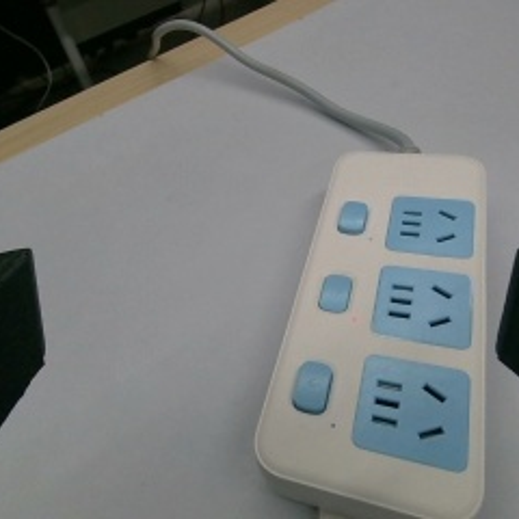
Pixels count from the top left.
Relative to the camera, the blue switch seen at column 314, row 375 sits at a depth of 17cm.
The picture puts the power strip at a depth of 15cm.
